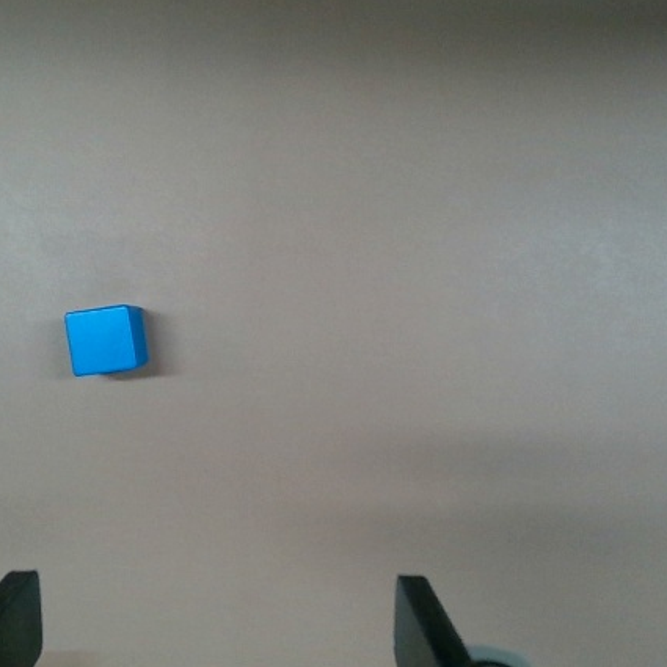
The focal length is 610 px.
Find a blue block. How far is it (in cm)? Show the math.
Location: (105, 336)
Edge pixels: (70, 346), (142, 334)
Apparent span = √((142 - 70)² + (346 - 334)²) = 73 px
True span ≈ 5.5 cm
Depth = focal length · true span / apparent span = 610 · 5.5 / 73 = 46.0 cm
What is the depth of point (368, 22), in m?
0.478
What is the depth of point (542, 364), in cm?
50.2
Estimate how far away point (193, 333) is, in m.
0.502
